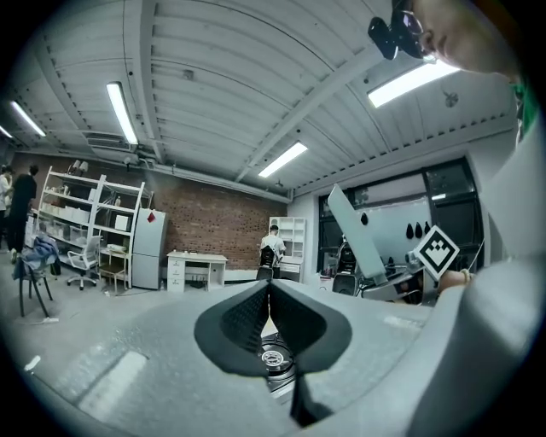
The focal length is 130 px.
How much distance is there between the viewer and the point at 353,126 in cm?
153.3

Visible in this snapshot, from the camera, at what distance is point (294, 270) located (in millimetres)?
2658

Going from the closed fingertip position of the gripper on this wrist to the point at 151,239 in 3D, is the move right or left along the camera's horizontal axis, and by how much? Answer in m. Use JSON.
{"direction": "left", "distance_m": 2.222}

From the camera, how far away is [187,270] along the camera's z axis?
2.54 metres

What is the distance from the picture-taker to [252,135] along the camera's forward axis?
1.98 metres

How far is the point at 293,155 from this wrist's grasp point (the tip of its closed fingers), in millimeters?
2083

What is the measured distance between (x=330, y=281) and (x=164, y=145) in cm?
473.3

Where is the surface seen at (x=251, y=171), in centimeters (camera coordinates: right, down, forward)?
(-50.7, -114.8, 319.9)

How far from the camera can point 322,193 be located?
3.46 m

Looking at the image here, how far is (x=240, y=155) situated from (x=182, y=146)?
125.6cm

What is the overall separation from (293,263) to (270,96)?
3.21 meters

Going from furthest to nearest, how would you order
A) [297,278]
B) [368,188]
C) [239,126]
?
[297,278]
[368,188]
[239,126]

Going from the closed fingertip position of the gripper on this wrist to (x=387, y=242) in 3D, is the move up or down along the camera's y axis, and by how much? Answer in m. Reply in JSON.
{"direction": "down", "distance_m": 0.481}

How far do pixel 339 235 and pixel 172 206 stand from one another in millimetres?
4163

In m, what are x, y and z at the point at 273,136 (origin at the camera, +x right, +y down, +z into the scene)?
(0.037, -1.208, 1.778)

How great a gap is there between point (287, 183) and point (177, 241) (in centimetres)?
329.0

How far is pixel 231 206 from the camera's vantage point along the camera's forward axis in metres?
3.42

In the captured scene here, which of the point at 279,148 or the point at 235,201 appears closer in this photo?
the point at 279,148

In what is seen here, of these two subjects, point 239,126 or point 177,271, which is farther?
point 177,271

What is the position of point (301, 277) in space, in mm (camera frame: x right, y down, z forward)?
(789, 1584, 3101)

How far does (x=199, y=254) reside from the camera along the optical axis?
2684mm

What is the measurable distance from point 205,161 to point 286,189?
8.473 ft

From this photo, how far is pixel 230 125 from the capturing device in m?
1.77

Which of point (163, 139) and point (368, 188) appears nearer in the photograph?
point (163, 139)

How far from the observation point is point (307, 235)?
3493 millimetres

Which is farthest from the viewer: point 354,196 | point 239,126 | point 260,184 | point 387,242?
point 260,184

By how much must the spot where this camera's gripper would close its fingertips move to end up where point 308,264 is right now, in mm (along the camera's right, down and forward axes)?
(1001, 1234, 3183)
